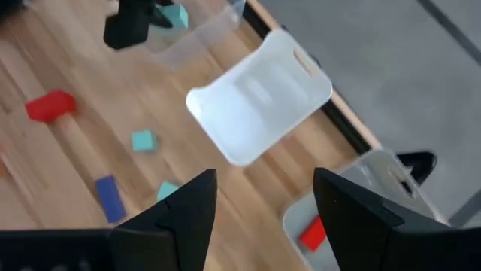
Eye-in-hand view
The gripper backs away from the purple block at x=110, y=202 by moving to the right.
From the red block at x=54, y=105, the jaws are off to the right as seen in the photo.
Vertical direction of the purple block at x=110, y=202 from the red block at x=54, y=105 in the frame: down
